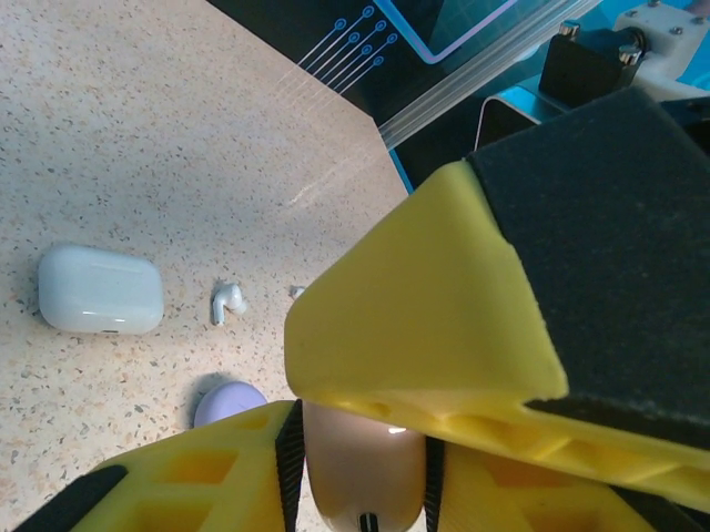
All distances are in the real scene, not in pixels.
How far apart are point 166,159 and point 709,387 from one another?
344 millimetres

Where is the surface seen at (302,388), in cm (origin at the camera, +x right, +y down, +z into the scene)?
(-0.8, 1.8, 6.2)

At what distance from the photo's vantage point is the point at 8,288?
0.647 ft

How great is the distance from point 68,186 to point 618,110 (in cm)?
27.6

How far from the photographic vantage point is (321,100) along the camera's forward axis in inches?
25.72

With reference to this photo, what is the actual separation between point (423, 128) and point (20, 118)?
719mm

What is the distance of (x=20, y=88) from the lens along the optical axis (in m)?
0.25

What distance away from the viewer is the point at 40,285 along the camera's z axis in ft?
0.66

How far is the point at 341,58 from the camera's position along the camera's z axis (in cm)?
66.8

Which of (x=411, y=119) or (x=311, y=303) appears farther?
(x=411, y=119)

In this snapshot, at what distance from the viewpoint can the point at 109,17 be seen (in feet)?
1.14

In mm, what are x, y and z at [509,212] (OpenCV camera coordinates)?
(20, -7, 54)

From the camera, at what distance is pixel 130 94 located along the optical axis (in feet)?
1.06

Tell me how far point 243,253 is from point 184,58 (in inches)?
8.32

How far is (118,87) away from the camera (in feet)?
1.04

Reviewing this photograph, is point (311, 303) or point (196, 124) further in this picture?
point (196, 124)

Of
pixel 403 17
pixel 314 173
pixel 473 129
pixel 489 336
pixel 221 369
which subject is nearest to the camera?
pixel 489 336
